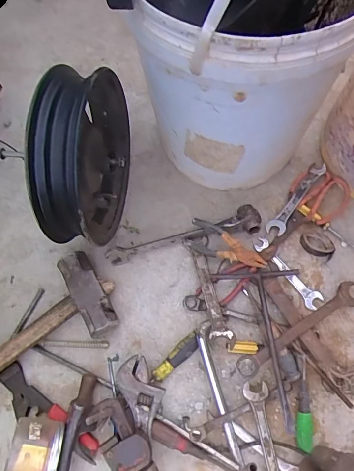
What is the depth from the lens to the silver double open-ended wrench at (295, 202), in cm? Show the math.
Edges: (319, 165), (268, 233)
Real size parallel to the image plane: about 15.4 cm
Apparent size = sqrt((319 - 268)^2 + (233 - 165)^2) = 85 px
Focal length: about 370 px
Depth = focal length * real size / apparent size = 370 * 15.4 / 85 = 67.0 cm
